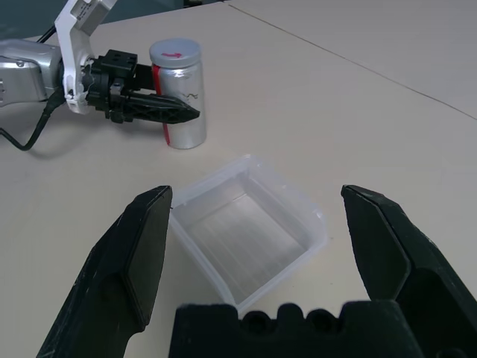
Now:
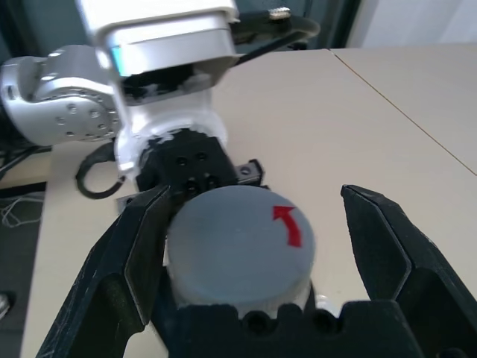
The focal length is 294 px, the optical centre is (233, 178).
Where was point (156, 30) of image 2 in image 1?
out of view
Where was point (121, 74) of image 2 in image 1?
out of view
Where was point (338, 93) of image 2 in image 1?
[239, 31]
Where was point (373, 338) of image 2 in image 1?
on the gripper
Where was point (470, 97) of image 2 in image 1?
[351, 15]
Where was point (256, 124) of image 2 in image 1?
hidden
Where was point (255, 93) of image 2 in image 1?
hidden
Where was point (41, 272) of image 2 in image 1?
out of view
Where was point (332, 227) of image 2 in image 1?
[253, 125]
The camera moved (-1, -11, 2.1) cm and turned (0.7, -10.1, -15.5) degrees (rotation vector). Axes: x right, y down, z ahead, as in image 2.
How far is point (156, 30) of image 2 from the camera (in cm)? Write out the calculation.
Match in image 1: out of view, so can't triangulate
Depth ≈ 10.9 cm
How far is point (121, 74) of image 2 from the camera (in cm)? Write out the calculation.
Match in image 1: out of view, so can't triangulate
Depth ≈ 11.1 cm
